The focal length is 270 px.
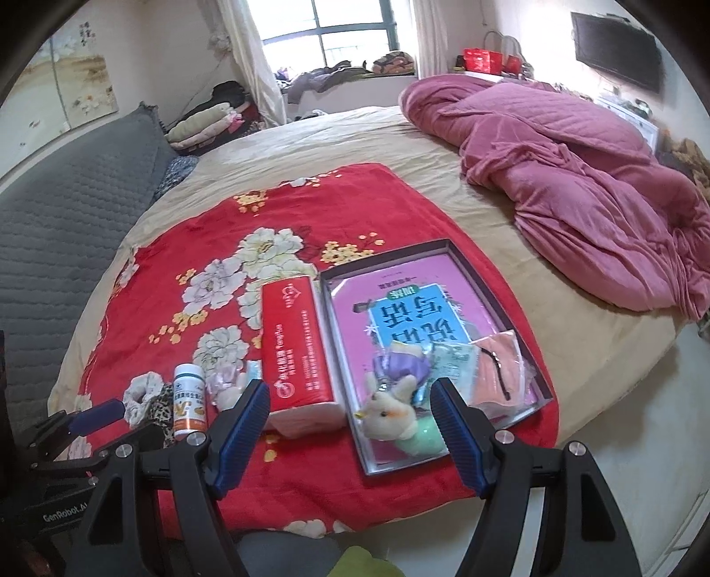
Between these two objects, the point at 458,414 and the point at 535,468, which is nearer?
the point at 535,468

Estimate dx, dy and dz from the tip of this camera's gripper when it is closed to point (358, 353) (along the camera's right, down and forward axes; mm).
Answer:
(7, 20, 226)

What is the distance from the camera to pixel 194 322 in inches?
17.41

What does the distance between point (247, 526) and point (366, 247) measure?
47.4cm

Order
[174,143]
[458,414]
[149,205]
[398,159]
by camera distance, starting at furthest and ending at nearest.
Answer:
1. [174,143]
2. [149,205]
3. [398,159]
4. [458,414]

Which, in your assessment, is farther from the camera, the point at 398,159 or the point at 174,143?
the point at 174,143

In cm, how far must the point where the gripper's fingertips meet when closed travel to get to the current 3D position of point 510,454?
8.1

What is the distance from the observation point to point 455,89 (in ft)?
2.346

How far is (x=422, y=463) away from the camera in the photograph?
254 mm

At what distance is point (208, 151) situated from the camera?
1.447 meters

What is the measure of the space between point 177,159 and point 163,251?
1.194 metres

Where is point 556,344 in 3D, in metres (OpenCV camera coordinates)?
(0.293, 0.049, 0.310)

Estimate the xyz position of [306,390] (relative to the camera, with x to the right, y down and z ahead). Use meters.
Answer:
(-0.043, 0.076, 0.247)

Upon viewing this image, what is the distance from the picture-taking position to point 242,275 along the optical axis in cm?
50.5

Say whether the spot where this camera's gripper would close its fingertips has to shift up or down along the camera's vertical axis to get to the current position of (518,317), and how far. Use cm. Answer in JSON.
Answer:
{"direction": "up", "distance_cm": 2.6}

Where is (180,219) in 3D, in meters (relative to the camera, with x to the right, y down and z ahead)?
(-0.594, -0.316, 0.768)

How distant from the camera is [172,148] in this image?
1359mm

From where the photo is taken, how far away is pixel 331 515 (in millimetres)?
243

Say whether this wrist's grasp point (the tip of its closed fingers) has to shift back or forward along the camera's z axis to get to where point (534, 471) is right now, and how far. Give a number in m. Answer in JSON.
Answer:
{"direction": "back", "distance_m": 0.069}

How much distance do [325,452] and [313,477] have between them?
3.3 cm

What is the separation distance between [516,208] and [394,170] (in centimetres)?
38.4

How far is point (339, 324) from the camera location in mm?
390

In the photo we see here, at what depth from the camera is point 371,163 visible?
2.362 feet

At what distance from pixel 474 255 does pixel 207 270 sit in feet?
1.771

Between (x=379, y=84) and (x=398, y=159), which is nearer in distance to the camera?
(x=398, y=159)

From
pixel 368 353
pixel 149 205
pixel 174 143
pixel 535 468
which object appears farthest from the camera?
pixel 174 143

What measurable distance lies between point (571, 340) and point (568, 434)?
0.139m
